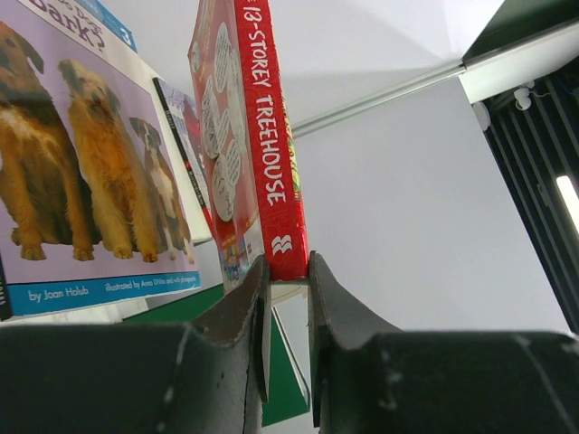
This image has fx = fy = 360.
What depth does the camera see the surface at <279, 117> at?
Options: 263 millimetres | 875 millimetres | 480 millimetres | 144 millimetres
144 millimetres
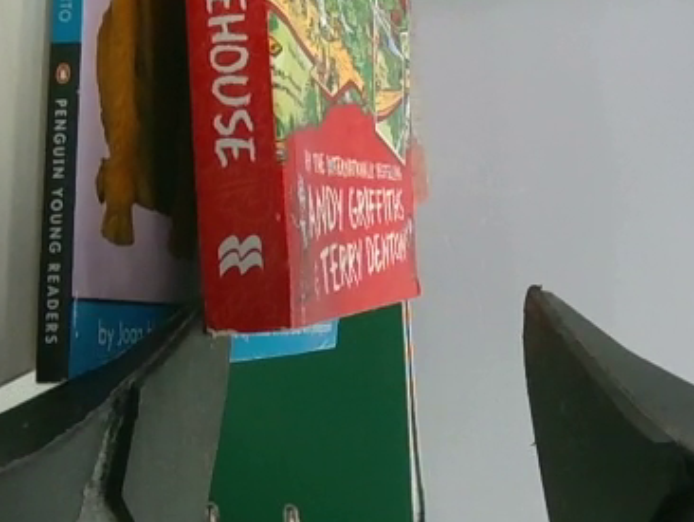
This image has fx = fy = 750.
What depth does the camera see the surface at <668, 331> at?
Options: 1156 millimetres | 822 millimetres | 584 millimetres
822 millimetres
